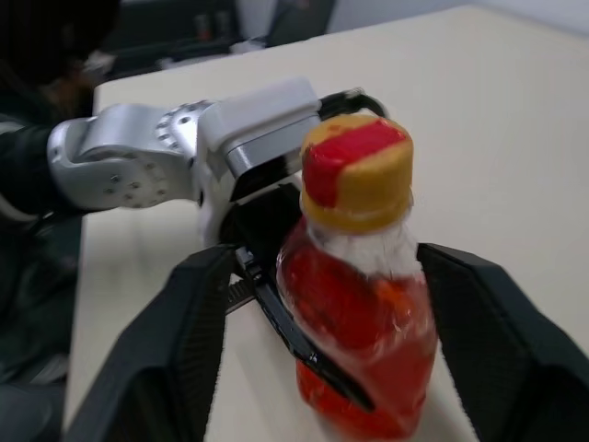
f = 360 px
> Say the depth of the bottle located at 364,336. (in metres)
0.114
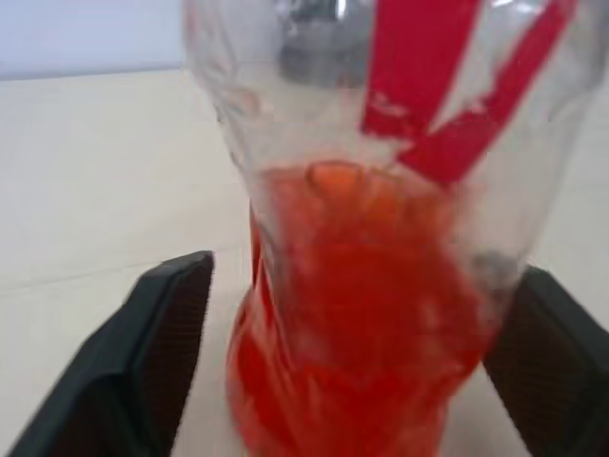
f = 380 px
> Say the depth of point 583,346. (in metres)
0.064
